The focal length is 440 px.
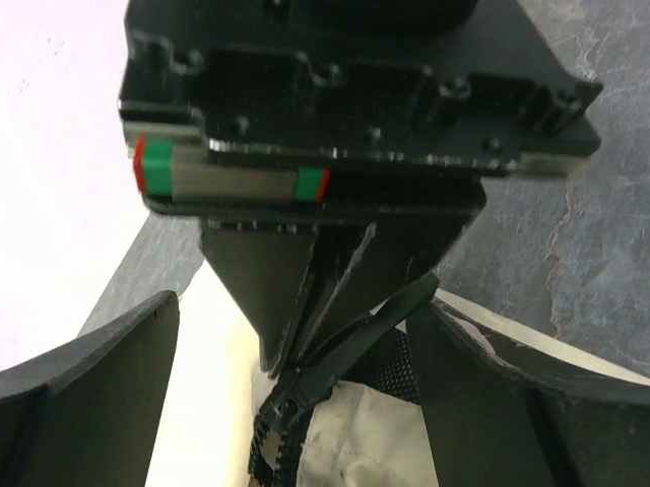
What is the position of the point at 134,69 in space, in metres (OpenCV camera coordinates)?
(-0.029, -0.026, 0.064)

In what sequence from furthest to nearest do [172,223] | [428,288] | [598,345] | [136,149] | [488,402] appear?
[172,223] → [598,345] → [428,288] → [488,402] → [136,149]

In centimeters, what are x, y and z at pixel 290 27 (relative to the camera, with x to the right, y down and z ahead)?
(-0.5, -3.4, 6.9)

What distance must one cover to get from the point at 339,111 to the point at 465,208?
0.095 ft

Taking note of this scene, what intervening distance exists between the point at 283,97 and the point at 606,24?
0.748 feet

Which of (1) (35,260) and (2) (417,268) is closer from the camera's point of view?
(2) (417,268)

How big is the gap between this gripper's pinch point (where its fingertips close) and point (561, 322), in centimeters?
10.8

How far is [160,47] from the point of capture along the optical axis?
6.2cm

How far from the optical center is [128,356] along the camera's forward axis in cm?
9.9

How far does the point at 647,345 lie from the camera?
0.513 ft

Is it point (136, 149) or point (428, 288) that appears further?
point (428, 288)

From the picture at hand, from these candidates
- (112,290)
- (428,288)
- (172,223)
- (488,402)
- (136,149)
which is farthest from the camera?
(112,290)

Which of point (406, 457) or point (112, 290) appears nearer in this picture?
point (406, 457)

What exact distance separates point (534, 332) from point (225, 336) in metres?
0.17

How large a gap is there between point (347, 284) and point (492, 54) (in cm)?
5.2

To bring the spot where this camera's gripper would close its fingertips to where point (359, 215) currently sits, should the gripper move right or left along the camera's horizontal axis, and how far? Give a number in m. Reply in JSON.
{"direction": "right", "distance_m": 0.017}

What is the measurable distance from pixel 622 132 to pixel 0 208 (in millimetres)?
583

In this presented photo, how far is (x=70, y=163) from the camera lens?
511 mm

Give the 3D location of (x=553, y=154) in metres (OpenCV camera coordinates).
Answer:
(0.040, -0.016, 0.079)

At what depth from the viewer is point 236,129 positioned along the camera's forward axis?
0.06 meters

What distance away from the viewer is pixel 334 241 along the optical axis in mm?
91

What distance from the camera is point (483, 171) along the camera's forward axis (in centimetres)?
7.1

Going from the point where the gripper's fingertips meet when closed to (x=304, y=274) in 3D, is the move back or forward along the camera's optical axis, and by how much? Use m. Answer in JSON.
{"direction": "back", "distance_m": 0.058}

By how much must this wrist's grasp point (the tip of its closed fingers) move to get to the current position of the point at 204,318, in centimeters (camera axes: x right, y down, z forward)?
(-7.2, 3.3, 15.0)

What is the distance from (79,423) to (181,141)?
5.4 centimetres

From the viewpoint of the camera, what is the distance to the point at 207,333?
0.29 meters

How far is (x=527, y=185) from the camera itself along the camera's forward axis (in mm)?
214
